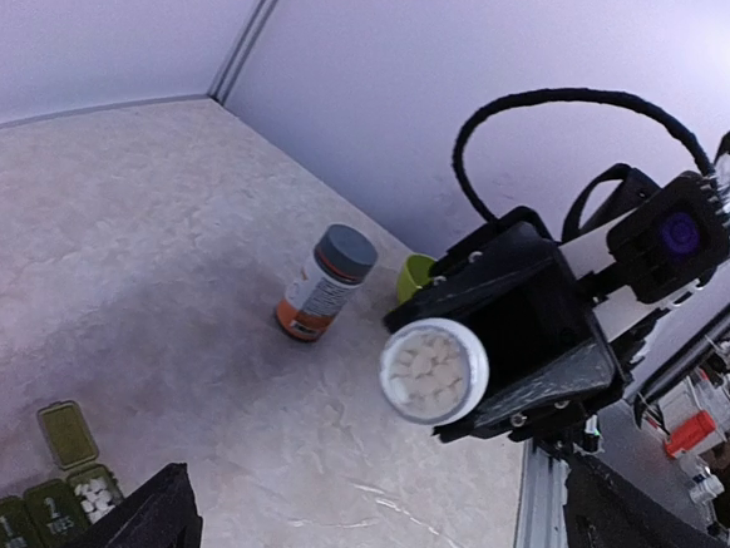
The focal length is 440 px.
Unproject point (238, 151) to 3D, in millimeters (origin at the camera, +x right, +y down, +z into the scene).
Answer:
(-191, -185, 636)

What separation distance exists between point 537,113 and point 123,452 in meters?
0.693

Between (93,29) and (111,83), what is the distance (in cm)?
10.7

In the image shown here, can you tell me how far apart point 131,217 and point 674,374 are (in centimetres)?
90.5

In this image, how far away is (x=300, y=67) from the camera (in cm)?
74.1

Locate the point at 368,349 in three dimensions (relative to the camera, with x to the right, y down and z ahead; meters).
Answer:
(0.003, 0.080, 0.466)

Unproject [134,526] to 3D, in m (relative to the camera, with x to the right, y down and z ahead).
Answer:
(-0.044, 0.048, 0.068)

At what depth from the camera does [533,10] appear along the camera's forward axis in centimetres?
57.5

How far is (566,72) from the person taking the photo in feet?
1.955

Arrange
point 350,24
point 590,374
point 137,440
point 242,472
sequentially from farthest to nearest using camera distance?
point 350,24 → point 242,472 → point 137,440 → point 590,374

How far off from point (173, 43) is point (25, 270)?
18.38 inches

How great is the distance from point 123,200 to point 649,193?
0.465m

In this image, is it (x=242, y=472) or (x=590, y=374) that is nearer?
(x=590, y=374)

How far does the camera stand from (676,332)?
679 mm

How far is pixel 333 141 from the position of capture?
774 mm

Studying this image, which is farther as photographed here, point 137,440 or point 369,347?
point 369,347

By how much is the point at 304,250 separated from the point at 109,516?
0.477 meters

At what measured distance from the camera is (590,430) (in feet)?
1.916

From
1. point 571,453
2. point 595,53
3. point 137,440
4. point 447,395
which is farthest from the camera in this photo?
point 595,53

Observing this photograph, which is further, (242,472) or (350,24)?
(350,24)

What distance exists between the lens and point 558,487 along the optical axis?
45.2 centimetres

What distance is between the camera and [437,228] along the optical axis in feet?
2.525

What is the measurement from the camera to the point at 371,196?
78.8cm
